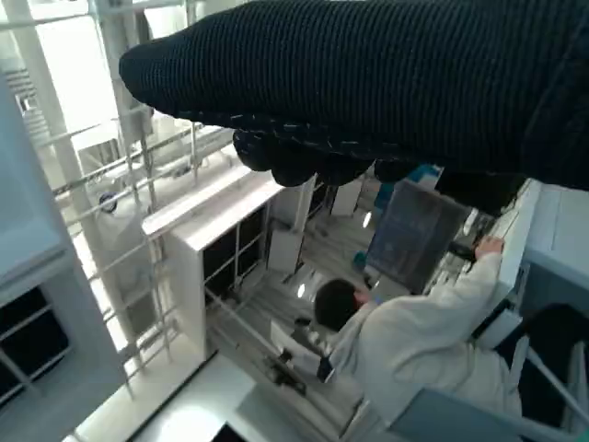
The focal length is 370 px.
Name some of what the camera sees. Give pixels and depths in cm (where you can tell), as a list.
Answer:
- glove [368,82]: 6.1 cm
- seated person [414,342]

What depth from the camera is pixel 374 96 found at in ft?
0.202

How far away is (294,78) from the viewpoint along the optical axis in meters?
0.066

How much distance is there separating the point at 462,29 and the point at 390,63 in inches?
0.43

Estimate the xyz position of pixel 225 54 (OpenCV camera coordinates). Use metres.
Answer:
(-0.013, -0.032, 0.072)

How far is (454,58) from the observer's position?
0.055 m

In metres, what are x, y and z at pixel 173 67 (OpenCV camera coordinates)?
(-0.025, -0.032, 0.078)

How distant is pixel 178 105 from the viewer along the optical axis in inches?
3.21

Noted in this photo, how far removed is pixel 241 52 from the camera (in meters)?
0.070

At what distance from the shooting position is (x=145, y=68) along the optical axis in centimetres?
8.1

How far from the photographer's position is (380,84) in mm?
61

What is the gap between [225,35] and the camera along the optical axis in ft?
0.234
